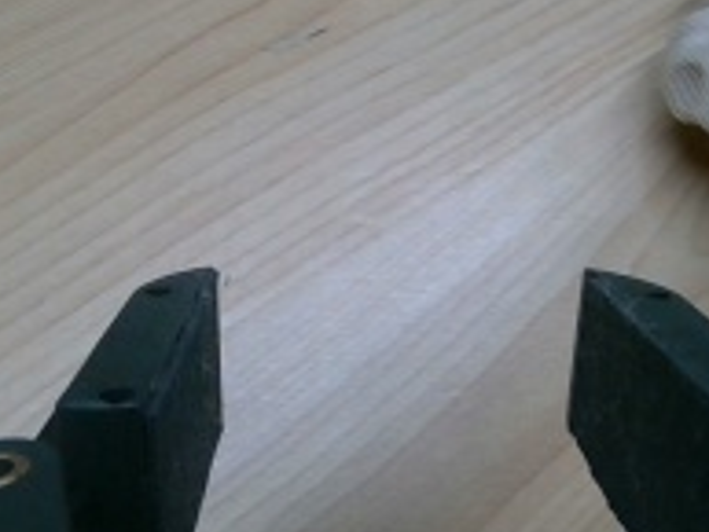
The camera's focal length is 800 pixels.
Prompt: closer to camera: point (663, 1) or point (306, 144)? Tell me briefly.
Response: Closer: point (306, 144)

Prompt: Point (380, 515) — depth? No need to be exact. Tell me briefly.
Response: Roughly 140 millimetres from the viewpoint.

Prompt: Where along the depth axis is point (16, 475), counting from the camera? No need to be exact. Answer in a sentence.
Response: Point (16, 475) sits about 66 millimetres away.

Prompt: What's the distance from my viewpoint to point (464, 122)? No need to be exact. Answer in a sentence.
Response: I'd estimate 195 millimetres.

